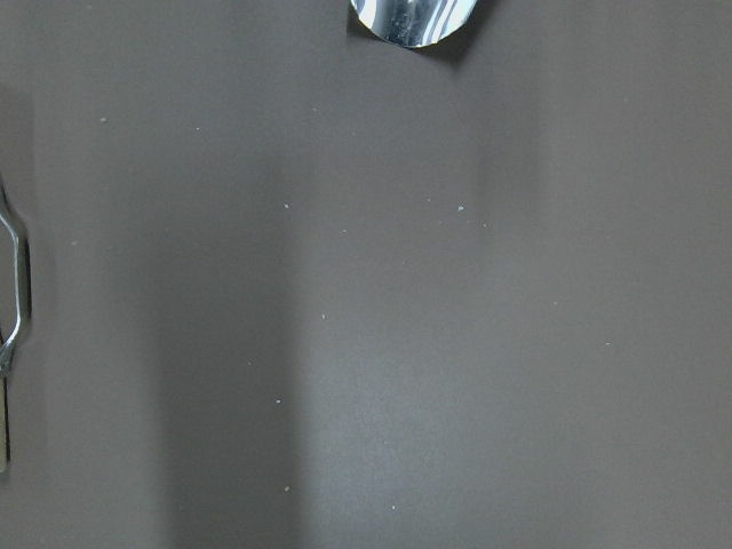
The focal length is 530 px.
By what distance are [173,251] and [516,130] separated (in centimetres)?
21.4

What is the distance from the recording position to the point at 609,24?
301mm

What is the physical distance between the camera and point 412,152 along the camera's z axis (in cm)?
30.9

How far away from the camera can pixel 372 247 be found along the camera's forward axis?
314 mm

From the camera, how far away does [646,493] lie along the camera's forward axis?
327 mm

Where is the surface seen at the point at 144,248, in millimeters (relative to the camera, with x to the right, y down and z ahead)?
(-133, -14, 316)

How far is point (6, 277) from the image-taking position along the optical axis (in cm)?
31.7

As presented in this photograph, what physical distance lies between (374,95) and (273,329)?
15.1 centimetres

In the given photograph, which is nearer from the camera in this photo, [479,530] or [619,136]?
[619,136]

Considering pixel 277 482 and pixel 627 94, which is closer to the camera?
pixel 627 94

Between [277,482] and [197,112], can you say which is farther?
[277,482]

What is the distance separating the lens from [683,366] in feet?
1.048

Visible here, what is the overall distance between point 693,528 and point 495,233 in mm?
225

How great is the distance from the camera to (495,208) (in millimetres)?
312

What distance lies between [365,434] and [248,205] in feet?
0.511

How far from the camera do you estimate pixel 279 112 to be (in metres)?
0.308

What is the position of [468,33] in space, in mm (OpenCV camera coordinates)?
(58, -137, 302)

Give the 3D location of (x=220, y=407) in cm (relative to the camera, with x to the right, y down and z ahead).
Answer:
(-9.0, 8.3, 32.4)

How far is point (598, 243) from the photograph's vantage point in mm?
313

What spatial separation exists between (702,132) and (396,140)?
0.178 meters
